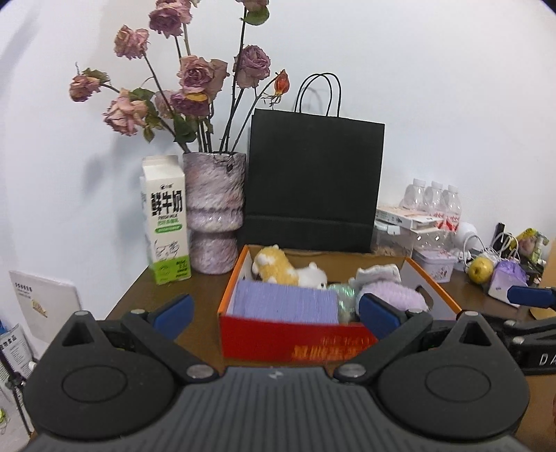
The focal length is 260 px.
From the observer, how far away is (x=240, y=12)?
17.37 inches

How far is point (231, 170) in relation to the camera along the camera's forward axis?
43.8 centimetres

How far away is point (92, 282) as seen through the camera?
2.035 feet

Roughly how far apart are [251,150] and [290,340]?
1.062ft

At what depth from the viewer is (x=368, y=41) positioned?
474 mm

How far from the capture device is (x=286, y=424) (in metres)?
0.042

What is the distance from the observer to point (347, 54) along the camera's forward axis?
48.6 cm

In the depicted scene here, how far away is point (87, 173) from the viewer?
0.531m

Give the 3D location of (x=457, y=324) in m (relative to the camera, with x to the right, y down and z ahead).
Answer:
(0.067, 0.035, 0.075)

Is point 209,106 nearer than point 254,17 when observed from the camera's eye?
No

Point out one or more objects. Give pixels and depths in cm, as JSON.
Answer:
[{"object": "red cardboard box", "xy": [295, 342], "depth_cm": 27.5}, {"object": "folded purple knit cloth", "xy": [285, 301], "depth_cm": 33.6}]

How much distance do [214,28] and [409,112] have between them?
50.9 centimetres

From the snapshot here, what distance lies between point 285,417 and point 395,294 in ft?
0.996

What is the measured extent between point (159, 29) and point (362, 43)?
0.463 metres

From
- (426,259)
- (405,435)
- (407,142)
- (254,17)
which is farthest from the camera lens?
(407,142)

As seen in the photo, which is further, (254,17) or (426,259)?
(426,259)

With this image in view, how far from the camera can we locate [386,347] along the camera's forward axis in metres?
0.069

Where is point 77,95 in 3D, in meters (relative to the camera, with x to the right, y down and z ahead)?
(-0.357, -0.244, 0.313)
